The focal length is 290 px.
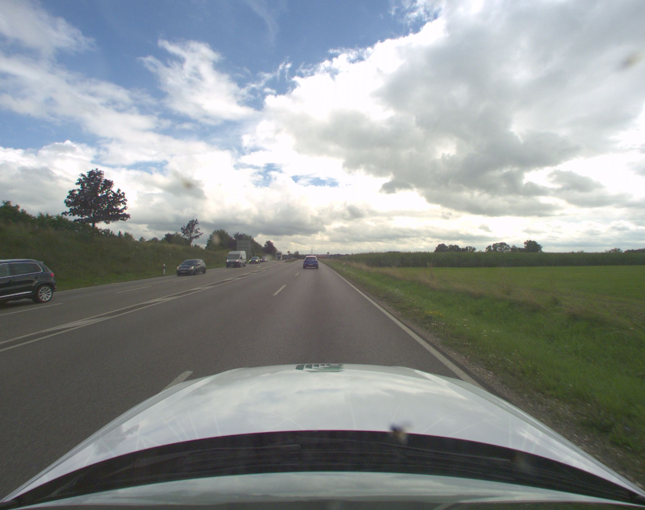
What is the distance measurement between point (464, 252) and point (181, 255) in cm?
4491

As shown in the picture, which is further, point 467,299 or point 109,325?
point 467,299

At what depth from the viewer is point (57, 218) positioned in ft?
97.7

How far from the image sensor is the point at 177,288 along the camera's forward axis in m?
14.7

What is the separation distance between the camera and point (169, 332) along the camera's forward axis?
604 cm

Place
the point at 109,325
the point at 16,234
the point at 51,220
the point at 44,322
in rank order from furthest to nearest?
the point at 51,220
the point at 16,234
the point at 44,322
the point at 109,325

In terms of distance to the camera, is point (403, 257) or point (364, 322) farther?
point (403, 257)

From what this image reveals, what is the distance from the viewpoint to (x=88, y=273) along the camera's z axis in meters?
22.0

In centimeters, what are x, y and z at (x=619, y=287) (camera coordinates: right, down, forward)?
(1259, 136, 1267)

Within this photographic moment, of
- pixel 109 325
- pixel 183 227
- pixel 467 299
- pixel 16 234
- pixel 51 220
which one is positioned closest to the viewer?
pixel 109 325

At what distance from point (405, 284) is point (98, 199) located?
28.7 metres

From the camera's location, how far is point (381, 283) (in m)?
17.3

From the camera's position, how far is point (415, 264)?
144ft

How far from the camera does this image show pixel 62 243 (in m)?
23.4

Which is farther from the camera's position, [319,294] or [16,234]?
[16,234]

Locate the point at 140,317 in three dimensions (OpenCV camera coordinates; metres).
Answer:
(-4.82, 1.64, 7.61)

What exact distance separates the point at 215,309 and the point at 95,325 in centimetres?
288

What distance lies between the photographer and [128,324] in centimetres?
697

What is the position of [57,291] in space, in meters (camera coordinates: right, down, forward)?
(-10.69, 1.45, 11.50)

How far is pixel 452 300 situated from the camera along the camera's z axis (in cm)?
1049

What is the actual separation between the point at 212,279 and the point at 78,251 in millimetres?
13061

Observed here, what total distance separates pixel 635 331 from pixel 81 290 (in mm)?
21316

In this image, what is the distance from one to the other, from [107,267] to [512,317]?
2885 cm
